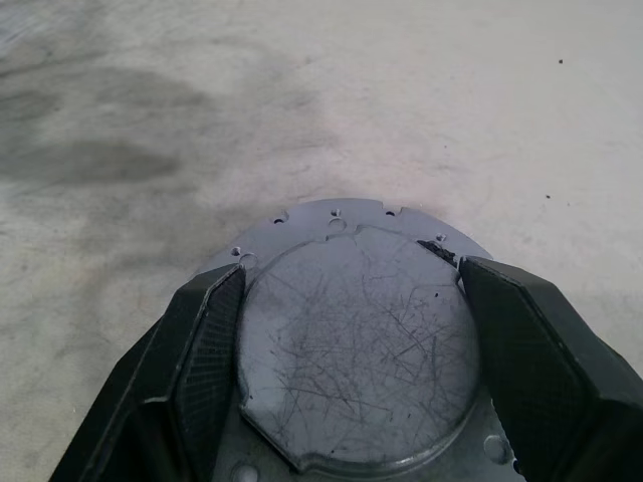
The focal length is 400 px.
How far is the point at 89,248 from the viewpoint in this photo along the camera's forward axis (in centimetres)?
13.9

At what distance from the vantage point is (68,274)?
134 millimetres

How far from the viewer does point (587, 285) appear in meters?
0.131

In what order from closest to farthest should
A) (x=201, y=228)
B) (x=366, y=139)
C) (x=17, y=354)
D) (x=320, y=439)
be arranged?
(x=320, y=439)
(x=17, y=354)
(x=201, y=228)
(x=366, y=139)

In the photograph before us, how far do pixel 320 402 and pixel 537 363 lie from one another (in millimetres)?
42

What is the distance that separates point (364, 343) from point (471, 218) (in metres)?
0.082

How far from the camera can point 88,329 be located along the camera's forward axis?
4.82 inches

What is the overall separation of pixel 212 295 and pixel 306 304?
0.027m

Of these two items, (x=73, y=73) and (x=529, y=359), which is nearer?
(x=529, y=359)

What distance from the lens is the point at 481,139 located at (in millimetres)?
181

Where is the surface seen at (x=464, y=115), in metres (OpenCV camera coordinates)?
(0.072, -0.061, 0.192)

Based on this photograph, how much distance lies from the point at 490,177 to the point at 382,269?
3.48 inches

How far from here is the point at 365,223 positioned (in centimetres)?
11.8

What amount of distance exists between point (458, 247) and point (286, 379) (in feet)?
0.201

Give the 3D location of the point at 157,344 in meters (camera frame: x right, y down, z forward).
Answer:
(-0.026, 0.017, 0.065)

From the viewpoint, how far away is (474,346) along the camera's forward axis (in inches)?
3.55

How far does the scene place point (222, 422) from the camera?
81 mm

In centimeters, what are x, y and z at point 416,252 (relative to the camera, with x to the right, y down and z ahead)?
(2.7, 0.3, 10.7)

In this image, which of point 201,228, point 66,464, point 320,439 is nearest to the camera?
point 66,464

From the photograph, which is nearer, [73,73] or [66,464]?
[66,464]

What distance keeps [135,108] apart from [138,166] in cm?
4.1

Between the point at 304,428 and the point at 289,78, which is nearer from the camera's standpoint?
the point at 304,428

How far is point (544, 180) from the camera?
16.1 cm
